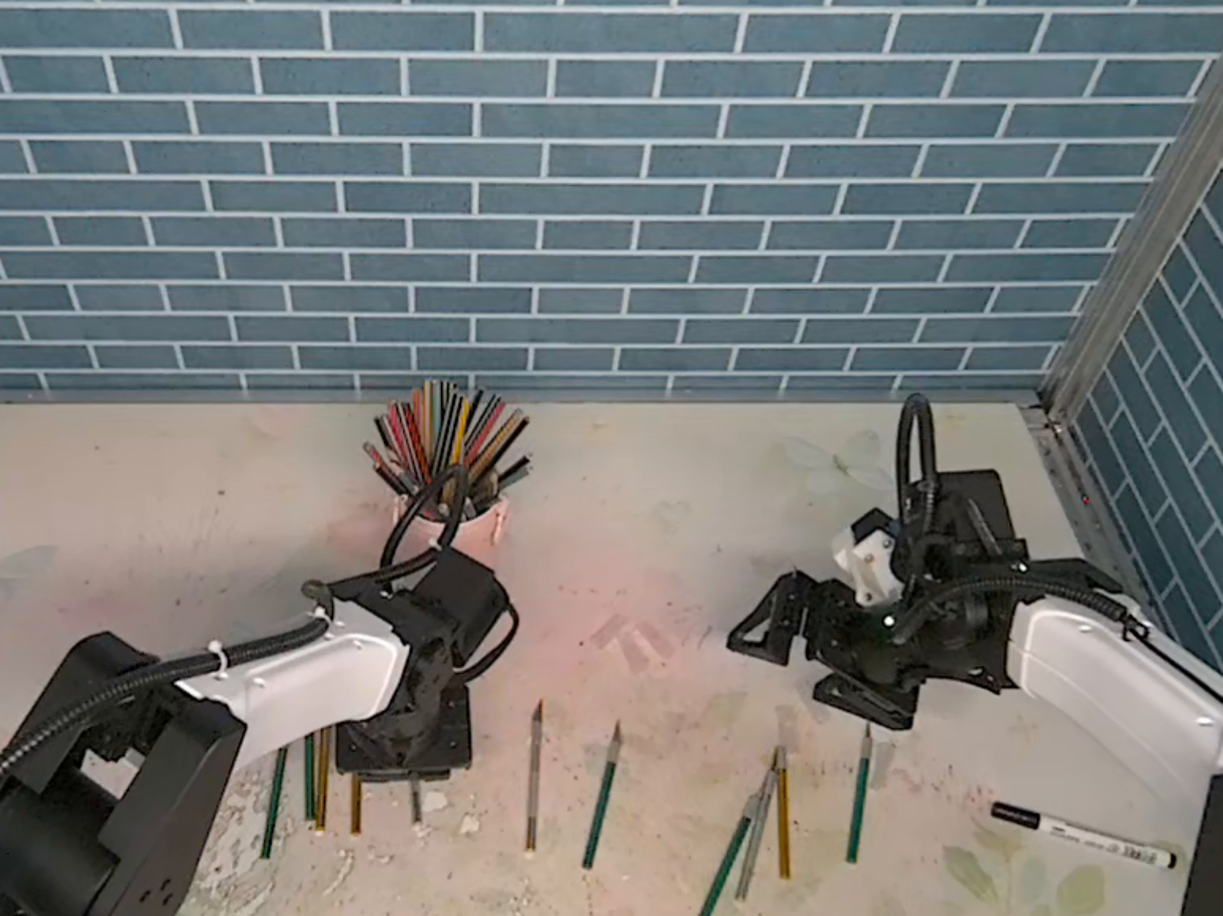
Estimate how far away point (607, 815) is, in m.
0.94
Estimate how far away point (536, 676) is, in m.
1.02
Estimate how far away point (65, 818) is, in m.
0.52
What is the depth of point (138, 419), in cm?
123.2
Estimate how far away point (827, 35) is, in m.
0.96
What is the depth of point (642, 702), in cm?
101.0
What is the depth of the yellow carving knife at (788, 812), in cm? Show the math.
Actual size: about 10.4 cm
Edge pixels: (782, 747), (795, 876)
Size in the image = sqrt((795 - 782)^2 + (876 - 747)^2) = 130 px
Focal length: about 1160 px
Depth = focal length * actual size / size in the image = 1160 * 10.4 / 130 = 92.8 cm
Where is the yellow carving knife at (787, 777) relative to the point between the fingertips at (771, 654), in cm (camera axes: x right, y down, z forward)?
2.3, 10.6, 3.6
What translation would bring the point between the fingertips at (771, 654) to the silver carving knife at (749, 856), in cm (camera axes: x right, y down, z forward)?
-1.9, 15.9, -0.5
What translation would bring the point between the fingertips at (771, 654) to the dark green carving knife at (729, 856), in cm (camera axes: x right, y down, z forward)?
-3.5, 15.8, -0.6
